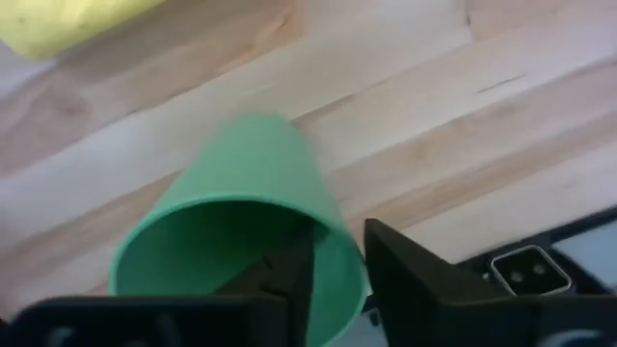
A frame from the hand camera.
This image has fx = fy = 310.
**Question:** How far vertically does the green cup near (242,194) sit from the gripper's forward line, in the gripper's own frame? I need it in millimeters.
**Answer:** 20 mm up.

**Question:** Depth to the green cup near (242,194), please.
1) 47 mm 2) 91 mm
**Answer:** 2) 91 mm

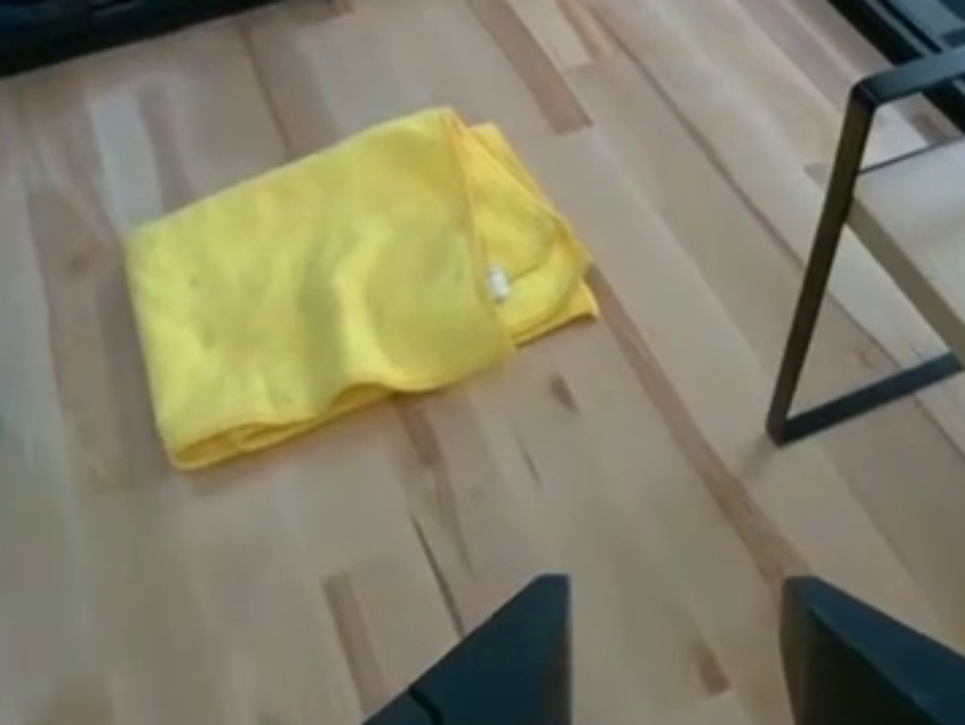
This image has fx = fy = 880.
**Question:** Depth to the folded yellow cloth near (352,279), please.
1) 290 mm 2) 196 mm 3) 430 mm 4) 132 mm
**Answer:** 3) 430 mm

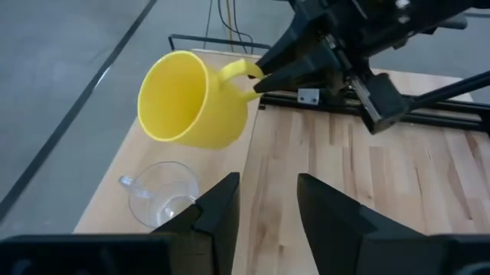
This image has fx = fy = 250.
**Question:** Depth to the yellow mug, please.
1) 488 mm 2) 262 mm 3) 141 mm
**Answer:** 2) 262 mm

